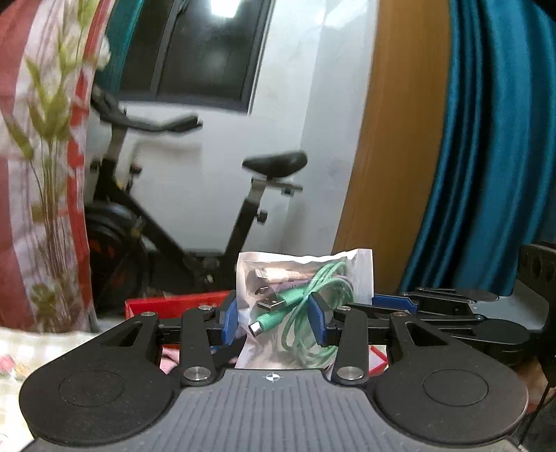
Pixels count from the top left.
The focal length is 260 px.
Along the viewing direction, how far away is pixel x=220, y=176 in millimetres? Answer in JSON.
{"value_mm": 1203}
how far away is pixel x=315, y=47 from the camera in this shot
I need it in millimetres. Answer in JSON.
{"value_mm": 1054}
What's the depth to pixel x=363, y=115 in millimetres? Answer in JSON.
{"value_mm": 704}
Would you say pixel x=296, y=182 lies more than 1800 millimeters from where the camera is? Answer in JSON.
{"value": false}
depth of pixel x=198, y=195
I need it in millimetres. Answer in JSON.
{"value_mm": 1203}
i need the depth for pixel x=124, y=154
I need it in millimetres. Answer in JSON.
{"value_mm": 1053}
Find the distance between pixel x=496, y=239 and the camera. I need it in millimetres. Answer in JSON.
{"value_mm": 547}
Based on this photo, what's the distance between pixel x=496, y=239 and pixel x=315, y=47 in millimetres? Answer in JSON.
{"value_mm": 1174}
